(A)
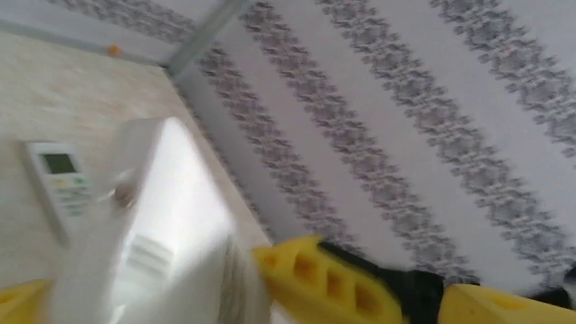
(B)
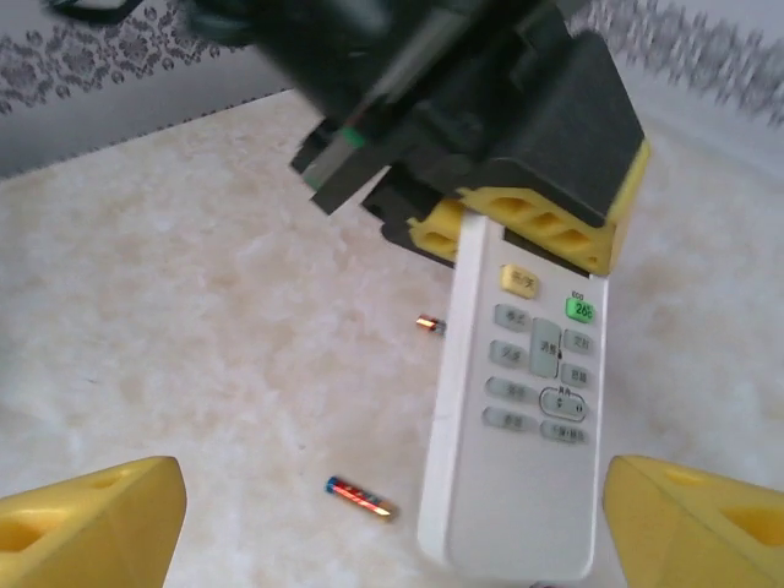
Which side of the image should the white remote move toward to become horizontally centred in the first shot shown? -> Right
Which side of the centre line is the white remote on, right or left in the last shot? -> Right
